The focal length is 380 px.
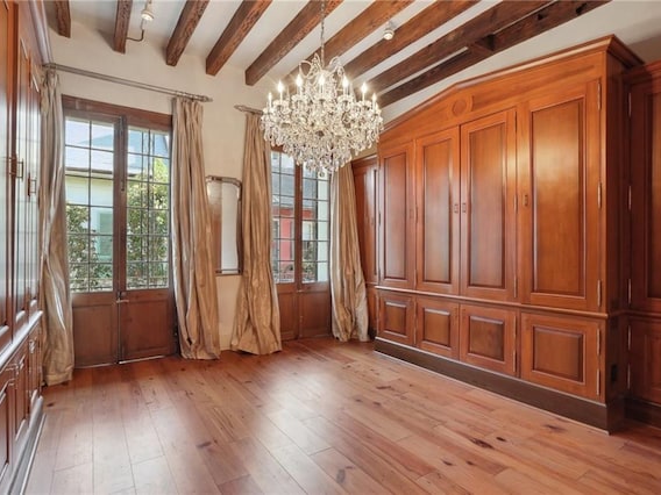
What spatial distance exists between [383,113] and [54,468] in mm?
5246

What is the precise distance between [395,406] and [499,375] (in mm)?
1004

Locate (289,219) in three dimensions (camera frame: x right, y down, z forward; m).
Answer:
(-0.58, -0.40, 5.32)

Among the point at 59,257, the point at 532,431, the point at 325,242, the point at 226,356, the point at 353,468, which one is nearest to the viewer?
the point at 353,468

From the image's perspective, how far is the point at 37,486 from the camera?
81.4 inches

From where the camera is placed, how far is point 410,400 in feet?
10.6

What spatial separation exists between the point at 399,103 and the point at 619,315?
3690 millimetres

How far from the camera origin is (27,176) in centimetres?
234

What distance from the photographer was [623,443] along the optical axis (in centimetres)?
251

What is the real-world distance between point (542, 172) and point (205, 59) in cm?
398

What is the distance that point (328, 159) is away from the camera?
3.05m

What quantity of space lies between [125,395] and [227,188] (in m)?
2.56

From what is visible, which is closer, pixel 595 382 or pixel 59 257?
pixel 595 382

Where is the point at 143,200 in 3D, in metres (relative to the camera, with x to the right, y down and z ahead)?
(-2.12, -0.54, 4.32)

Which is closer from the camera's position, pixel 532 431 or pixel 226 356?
pixel 532 431

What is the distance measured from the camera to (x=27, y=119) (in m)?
2.33

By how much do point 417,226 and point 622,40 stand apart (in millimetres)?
2319

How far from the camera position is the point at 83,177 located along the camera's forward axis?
13.1 feet

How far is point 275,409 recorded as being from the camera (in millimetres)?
3055

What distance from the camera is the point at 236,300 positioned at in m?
4.82

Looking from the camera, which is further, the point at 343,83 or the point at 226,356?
the point at 226,356

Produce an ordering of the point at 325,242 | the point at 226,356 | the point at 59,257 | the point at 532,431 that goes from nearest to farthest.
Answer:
1. the point at 532,431
2. the point at 59,257
3. the point at 226,356
4. the point at 325,242

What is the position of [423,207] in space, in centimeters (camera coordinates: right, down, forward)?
(100, -43, 406)
